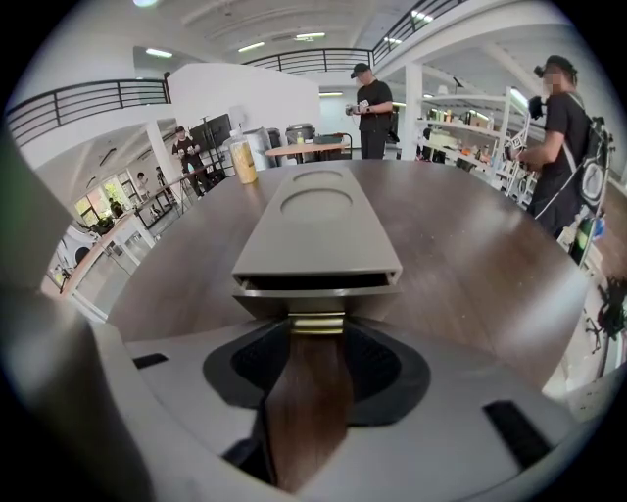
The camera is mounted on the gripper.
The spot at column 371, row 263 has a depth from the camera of 4 inches.
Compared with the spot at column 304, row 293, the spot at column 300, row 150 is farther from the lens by 47 inches.
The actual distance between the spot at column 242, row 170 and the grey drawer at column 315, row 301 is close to 21 inches.
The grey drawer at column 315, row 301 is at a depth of 4 inches.
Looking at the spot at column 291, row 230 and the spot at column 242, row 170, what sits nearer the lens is the spot at column 291, row 230.
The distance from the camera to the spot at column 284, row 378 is 4 inches.
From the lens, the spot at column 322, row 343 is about 5 inches away.
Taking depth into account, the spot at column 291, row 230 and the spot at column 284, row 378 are 5 inches apart.
